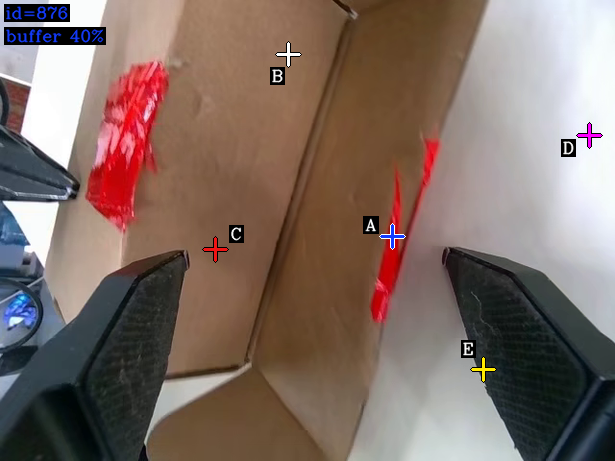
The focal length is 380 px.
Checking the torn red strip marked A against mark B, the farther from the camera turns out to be mark B.
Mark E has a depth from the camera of 83 mm.
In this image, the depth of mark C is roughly 125 mm.
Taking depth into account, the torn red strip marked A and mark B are 70 mm apart.
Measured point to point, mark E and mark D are 61 mm apart.
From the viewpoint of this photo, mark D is 88 mm away.
